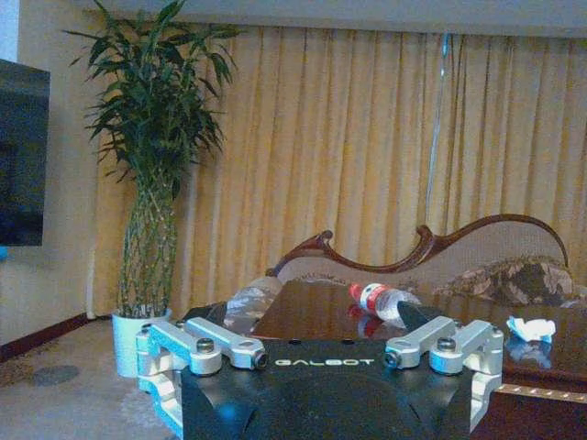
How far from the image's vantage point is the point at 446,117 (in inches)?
100.06

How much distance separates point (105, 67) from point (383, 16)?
1721mm

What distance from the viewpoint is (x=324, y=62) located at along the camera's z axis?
2599 mm

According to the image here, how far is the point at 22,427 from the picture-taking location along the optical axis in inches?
59.21

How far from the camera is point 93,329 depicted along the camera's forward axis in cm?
259.7

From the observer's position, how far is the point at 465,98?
254.3cm

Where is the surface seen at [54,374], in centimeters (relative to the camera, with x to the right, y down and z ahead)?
(-131.3, 81.6, 194.5)

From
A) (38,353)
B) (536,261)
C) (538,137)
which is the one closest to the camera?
(536,261)

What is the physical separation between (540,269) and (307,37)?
6.946 ft

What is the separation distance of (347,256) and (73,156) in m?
2.048

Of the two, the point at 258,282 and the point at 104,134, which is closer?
the point at 258,282

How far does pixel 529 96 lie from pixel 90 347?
11.205ft

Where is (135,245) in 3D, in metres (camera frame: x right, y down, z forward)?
(-0.963, 0.122, 2.159)

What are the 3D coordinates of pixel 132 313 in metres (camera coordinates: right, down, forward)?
(-0.930, 0.504, 2.047)

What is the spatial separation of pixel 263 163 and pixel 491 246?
5.183 feet

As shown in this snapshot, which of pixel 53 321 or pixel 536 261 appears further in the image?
pixel 53 321

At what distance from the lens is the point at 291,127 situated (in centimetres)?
262.8

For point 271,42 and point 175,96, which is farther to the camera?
point 271,42

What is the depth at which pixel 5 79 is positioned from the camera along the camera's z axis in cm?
178.2

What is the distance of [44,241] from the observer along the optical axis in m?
2.256

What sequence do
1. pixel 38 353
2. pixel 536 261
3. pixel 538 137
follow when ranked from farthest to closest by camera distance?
pixel 538 137 > pixel 38 353 > pixel 536 261

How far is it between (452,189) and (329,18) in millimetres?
1441

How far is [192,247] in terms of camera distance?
2.700 metres
